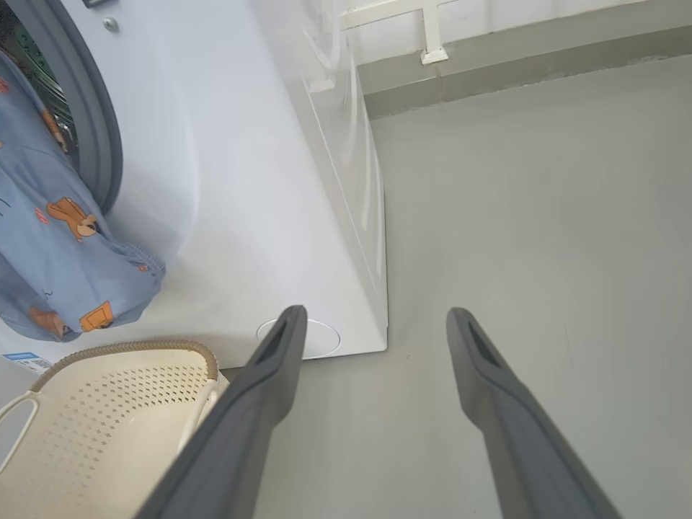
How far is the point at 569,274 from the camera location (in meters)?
0.462

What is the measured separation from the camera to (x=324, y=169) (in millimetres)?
288

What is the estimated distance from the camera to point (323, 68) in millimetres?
328

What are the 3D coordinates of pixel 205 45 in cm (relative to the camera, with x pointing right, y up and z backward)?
(-8.3, 12.7, -20.8)

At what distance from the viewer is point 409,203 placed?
26.08 inches

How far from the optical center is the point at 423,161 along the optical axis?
74.1 centimetres

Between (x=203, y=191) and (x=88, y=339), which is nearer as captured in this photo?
(x=203, y=191)

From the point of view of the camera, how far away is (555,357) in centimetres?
39.4

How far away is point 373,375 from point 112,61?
404 mm

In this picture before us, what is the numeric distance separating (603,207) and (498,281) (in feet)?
0.726

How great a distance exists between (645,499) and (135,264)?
0.496 m

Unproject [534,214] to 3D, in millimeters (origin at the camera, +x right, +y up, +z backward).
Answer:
(310, 74, -556)

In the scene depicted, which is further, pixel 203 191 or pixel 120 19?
pixel 203 191

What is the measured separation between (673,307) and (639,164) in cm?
30.2

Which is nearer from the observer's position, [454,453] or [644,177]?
[454,453]

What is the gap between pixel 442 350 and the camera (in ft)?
1.455

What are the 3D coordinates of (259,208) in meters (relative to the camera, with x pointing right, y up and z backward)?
(-0.072, 0.042, -0.295)

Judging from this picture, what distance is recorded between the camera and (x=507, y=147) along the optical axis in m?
0.698

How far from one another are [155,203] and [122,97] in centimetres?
9.4

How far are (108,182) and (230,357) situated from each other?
0.270 metres

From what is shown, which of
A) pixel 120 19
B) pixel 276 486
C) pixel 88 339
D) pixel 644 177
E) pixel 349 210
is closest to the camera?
pixel 120 19

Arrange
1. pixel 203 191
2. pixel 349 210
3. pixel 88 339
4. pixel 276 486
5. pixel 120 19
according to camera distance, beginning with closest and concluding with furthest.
pixel 120 19
pixel 203 191
pixel 349 210
pixel 276 486
pixel 88 339

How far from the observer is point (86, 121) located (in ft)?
0.855
